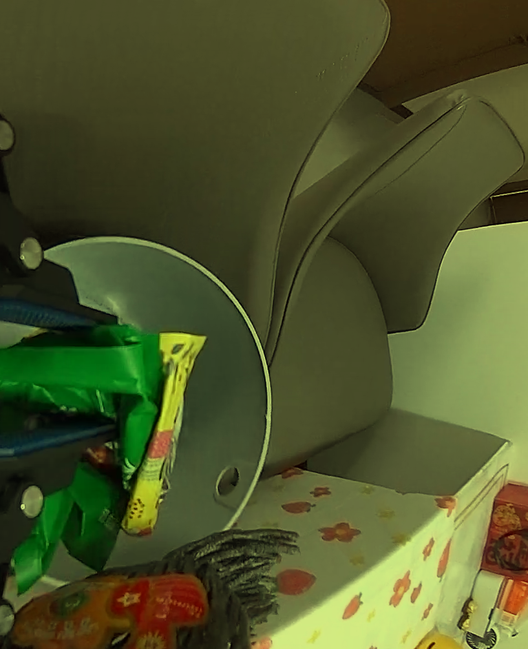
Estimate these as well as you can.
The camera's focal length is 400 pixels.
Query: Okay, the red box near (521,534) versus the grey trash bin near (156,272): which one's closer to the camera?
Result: the grey trash bin
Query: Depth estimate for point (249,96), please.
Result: about 11.2 inches
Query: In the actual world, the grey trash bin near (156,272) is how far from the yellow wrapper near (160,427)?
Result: about 7.4 inches
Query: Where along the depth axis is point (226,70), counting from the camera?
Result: about 9.8 inches
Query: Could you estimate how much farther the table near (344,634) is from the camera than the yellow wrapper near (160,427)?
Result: about 9.5 inches
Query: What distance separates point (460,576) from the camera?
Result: about 23.8 inches
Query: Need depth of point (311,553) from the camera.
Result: about 16.9 inches
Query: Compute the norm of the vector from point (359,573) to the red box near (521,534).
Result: about 21.1 inches
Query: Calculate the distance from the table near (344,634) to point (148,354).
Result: about 17.4 inches
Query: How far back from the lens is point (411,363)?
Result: about 38.2 inches
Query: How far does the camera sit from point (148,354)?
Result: about 4.1 inches
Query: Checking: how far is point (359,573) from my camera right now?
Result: about 14.6 inches
